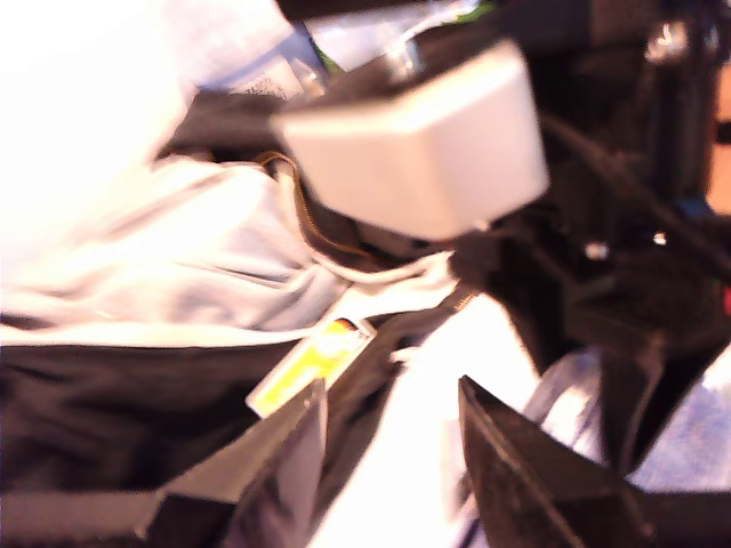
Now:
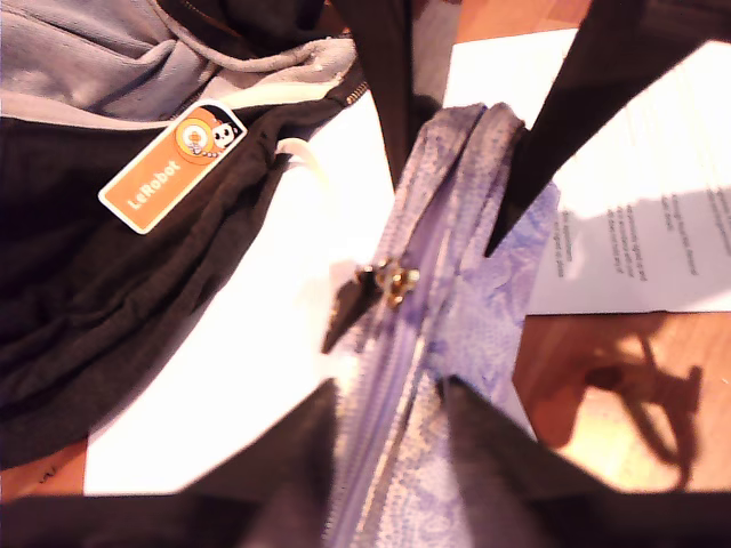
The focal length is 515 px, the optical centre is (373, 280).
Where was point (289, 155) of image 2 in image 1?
[404, 362]
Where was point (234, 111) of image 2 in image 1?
[364, 319]
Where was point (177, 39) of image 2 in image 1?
[318, 264]
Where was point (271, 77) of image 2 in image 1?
[394, 286]
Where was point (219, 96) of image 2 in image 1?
[352, 304]
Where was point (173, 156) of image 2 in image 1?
[313, 362]
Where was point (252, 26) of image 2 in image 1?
[378, 249]
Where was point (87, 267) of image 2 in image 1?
hidden
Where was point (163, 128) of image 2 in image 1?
[307, 338]
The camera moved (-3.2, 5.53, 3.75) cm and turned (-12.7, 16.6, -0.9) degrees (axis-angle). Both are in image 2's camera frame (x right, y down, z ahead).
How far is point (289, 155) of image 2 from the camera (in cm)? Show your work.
In image 1: (404, 362)
Lens distortion: small
Without the rotation = (404, 362) rotated by (12.7, -16.6, 0.9) degrees = (252, 246)
Shift in y = 246 − 155 = 91 px
Pixels from centre = 246 − 280 = -34 px
Depth = (focal length × move down − pixels from centre × move ahead) / shift = (515 × 5.53 − (-34) × 3.75) / 91 = (2847.95 − (-127.5)) / 91 = 2975.45 / 91 = 32.7 cm
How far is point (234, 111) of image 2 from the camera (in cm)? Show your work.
In image 1: (364, 319)
Lens distortion: small
Without the rotation = (364, 319) rotated by (12.7, -16.6, 0.9) degrees = (209, 201)
Shift in y = 201 − 111 = 90 px
Pixels from centre = 201 − 280 = -79 px
Depth = (focal length × move down − pixels from centre × move ahead) / shift = (515 × 5.53 − (-79) × 3.75) / 90 = (2847.95 − (-296.25)) / 90 = 3144.2 / 90 = 34.9 cm
